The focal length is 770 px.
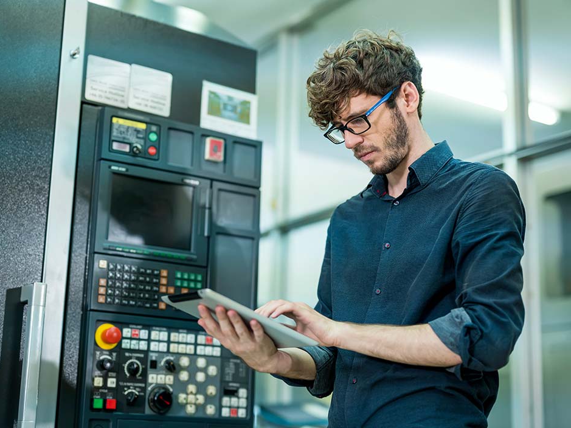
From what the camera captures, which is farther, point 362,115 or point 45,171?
point 45,171

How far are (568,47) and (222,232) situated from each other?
227 cm

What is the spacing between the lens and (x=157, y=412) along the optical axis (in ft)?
6.60

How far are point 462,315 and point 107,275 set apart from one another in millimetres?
1046

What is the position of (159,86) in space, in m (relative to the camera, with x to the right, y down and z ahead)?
(-0.38, -0.38, 2.28)

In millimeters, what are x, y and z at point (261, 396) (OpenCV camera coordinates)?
(-179, 1337, 5635)

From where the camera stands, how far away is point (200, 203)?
222cm

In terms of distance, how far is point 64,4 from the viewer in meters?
2.11

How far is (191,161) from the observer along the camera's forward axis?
223cm

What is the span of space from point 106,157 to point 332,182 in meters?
3.17

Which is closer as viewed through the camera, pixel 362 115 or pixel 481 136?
pixel 362 115

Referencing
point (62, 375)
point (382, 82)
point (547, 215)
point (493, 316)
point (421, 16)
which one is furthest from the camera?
point (421, 16)

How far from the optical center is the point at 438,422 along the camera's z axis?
135cm

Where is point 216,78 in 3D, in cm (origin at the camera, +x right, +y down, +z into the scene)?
(-22, -43, 243)

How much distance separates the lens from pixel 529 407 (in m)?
3.66

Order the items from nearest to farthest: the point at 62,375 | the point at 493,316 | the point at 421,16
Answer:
the point at 493,316 → the point at 62,375 → the point at 421,16

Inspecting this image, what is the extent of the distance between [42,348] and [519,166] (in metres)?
2.70

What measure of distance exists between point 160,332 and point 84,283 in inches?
9.8

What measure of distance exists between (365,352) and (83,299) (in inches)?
35.4

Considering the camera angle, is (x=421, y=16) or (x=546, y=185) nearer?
(x=546, y=185)

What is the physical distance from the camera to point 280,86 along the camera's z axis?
585 cm

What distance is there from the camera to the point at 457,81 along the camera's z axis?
14.1ft

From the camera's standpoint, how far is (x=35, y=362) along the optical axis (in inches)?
68.9
